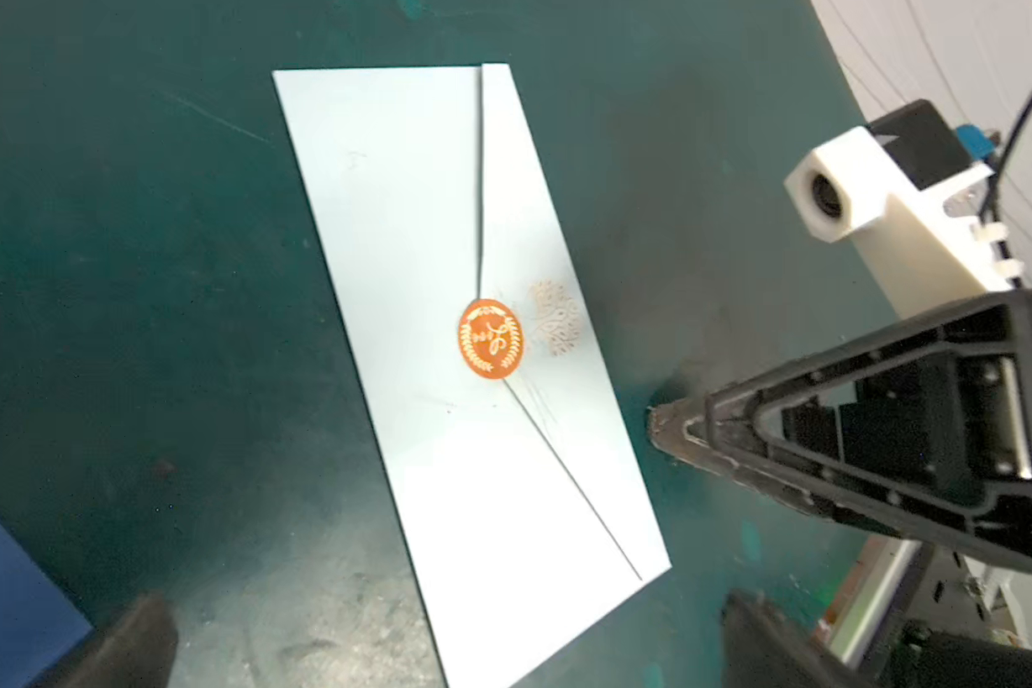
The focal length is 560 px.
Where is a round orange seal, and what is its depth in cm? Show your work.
Location: (490, 327)
Edge pixels: (491, 300), (491, 377)
Apparent size = 377 - 300 = 77 px
Actual size ~ 2.9 cm
Distance from the camera = focal length * actual size / apparent size = 560 * 2.9 / 77 = 21.1 cm
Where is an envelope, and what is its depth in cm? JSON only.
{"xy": [501, 435], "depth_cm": 21.5}
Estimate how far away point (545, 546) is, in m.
0.214
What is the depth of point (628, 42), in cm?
30.9
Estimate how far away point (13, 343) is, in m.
0.148
